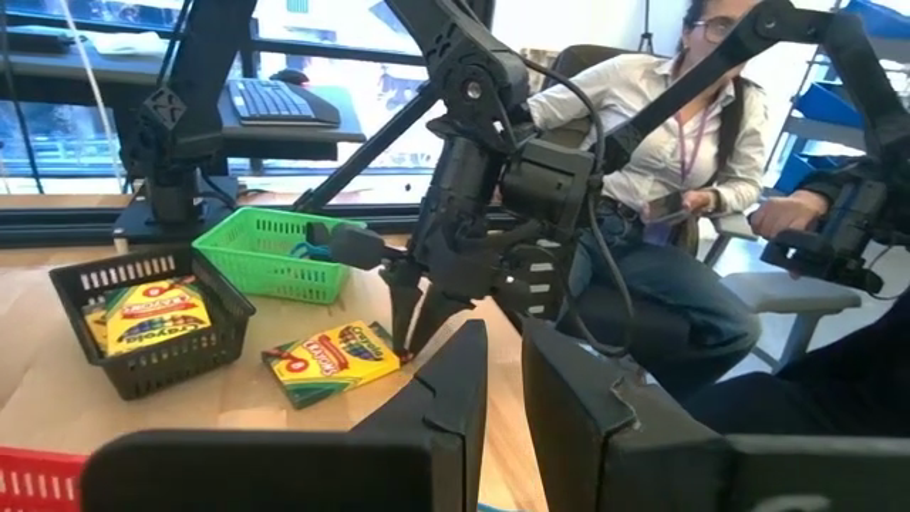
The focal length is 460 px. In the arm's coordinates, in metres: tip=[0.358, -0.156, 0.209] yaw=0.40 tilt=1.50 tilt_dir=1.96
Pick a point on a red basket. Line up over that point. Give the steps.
Red basket: at (39, 474)
Spot straight below the gripper: below the image
Offset right in the image ≈ -0.211 m
Offset up in the image ≈ 0.081 m
Image right, in the arm's axes = (cos(yaw), sin(yaw)) = (cos(0.40), sin(0.40)) = (0.921, 0.389)
Image up, in the arm's axes = (-sin(yaw), cos(yaw)) = (-0.389, 0.921)
Move = offset right × image right + offset up × image up = -0.211 × (0.921, 0.389) + 0.081 × (-0.389, 0.921) = (-0.226, -0.007) m
Target = tip + move = (0.358, -0.156) + (-0.226, -0.007) = (0.132, -0.163) m
Length of the move = √((-0.226)² + (-0.007)²) = 0.226 m
Lined up before moving (within 0.02 m)? 0.226 ≥ 0.02, so no
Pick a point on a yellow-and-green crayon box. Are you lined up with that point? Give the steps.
Yellow-and-green crayon box: at (327, 363)
Spot straight below the gripper: below the image
Offset right in the image ≈ -0.099 m
Offset up in the image ≈ 0.230 m
Image right, in the arm's axes = (cos(yaw), sin(yaw)) = (cos(0.40), sin(0.40)) = (0.921, 0.389)
Image up, in the arm's axes = (-sin(yaw), cos(yaw)) = (-0.389, 0.921)
Move = offset right × image right + offset up × image up = -0.099 × (0.921, 0.389) + 0.230 × (-0.389, 0.921) = (-0.181, 0.173) m
Target = tip + move = (0.358, -0.156) + (-0.181, 0.173) = (0.177, 0.017) m
Length of the move = √((-0.181)² + 0.173²) = 0.250 m
Lined up (within 0.02 m)? 0.250 ≥ 0.02, so no
